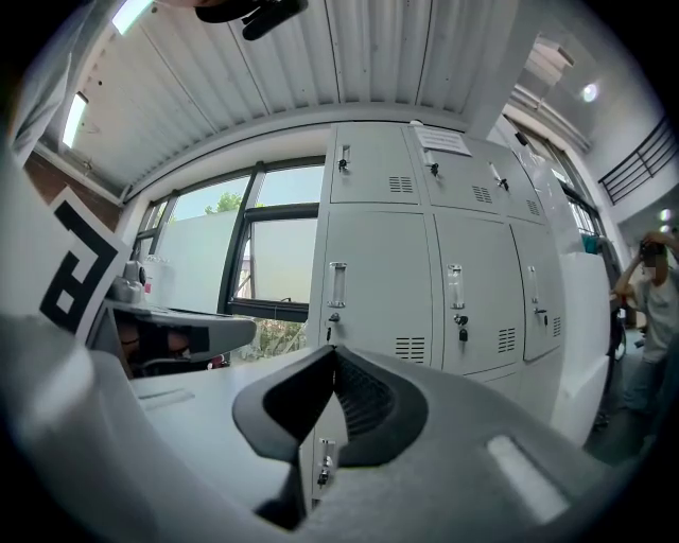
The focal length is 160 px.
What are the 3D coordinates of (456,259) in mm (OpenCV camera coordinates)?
(297, -25, 348)

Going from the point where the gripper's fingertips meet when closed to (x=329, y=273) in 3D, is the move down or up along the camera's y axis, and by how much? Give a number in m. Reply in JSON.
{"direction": "up", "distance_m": 0.044}

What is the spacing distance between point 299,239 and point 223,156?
4.342 feet

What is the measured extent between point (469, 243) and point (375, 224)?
0.262 m

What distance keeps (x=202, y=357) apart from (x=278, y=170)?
1840mm

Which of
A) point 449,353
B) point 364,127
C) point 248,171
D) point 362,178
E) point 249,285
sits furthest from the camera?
point 248,171

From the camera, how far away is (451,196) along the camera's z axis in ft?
1.291

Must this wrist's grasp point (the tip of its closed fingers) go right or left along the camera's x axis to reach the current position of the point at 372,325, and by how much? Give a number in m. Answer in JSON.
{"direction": "right", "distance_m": 0.083}

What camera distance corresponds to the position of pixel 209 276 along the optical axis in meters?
1.209

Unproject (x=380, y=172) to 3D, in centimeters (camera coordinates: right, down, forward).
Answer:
(13.0, -29.8, 44.0)

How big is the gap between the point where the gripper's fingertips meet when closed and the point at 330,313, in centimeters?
25.2

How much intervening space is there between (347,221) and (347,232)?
0.113 feet

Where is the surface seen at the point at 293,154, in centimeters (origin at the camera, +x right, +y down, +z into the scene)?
(-45.0, -116.4, 138.4)

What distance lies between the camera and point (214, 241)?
4.260 feet

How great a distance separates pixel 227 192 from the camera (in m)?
1.449

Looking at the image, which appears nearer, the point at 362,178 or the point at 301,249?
the point at 362,178

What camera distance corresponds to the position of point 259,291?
120.6 centimetres

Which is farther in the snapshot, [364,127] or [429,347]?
[364,127]

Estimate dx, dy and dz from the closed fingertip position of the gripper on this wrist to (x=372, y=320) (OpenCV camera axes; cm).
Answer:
(8.4, 6.0, 23.1)

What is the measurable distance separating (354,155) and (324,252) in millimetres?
364

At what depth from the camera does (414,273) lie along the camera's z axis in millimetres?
353

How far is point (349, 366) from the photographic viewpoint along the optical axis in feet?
0.280

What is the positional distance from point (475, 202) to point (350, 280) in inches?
18.00

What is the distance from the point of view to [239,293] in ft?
3.863

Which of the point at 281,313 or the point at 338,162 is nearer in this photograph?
the point at 338,162

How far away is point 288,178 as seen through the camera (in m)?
1.409

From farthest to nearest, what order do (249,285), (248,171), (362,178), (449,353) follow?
(248,171) > (249,285) > (362,178) > (449,353)
